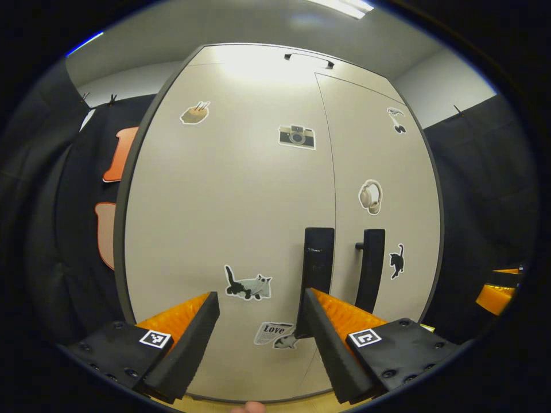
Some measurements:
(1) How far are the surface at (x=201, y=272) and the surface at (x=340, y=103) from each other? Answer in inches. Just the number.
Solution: 14.6
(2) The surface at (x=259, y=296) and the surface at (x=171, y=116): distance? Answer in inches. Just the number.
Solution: 12.2
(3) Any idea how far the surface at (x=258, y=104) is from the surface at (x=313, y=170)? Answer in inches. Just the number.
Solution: 5.7
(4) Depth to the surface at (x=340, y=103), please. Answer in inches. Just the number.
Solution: 10.6
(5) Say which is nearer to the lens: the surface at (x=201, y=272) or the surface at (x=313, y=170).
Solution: surface at (x=201, y=272)
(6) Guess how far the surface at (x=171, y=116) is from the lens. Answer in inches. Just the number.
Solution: 8.4
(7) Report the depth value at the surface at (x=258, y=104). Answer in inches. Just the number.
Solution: 9.6
